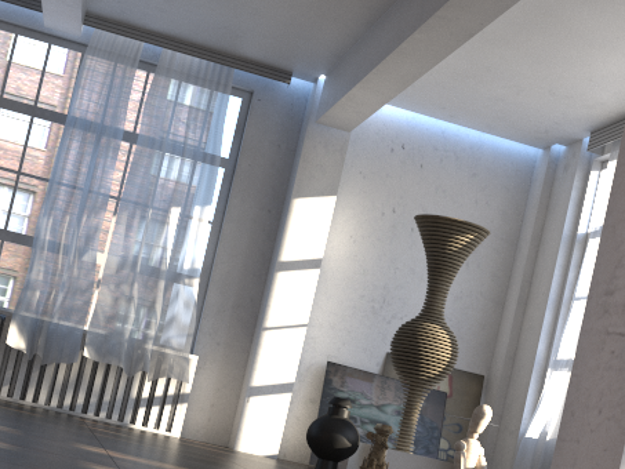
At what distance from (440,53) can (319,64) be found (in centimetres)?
293

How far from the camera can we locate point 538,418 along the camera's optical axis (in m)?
11.7

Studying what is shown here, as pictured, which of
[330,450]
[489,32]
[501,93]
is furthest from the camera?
[501,93]

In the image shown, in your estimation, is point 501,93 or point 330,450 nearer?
point 330,450

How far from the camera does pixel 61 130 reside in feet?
41.7

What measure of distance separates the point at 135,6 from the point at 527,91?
3.84 meters

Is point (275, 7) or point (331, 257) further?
point (331, 257)

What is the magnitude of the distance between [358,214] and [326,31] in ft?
8.23

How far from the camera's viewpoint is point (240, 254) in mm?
13007

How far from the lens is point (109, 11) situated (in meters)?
12.4

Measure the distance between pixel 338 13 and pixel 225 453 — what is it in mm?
4023

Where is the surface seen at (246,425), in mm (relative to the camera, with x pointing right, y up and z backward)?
(-681, -1962, -12445)

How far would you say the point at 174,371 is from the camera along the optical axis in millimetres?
11742

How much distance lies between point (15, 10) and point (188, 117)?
2042mm

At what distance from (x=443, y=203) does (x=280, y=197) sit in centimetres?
182

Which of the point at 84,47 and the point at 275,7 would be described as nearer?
the point at 275,7

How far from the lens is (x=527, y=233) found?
13.5 meters

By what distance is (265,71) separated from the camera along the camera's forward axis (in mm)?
12968

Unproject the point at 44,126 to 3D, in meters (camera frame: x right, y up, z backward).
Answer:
(-2.73, 1.09, -12.69)

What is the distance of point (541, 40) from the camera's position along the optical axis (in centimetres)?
1042

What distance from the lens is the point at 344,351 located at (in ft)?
43.1

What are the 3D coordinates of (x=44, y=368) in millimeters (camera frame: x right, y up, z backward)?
(-2668, -1341, -12138)

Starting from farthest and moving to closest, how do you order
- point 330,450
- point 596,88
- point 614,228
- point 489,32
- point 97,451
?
1. point 596,88
2. point 489,32
3. point 330,450
4. point 97,451
5. point 614,228
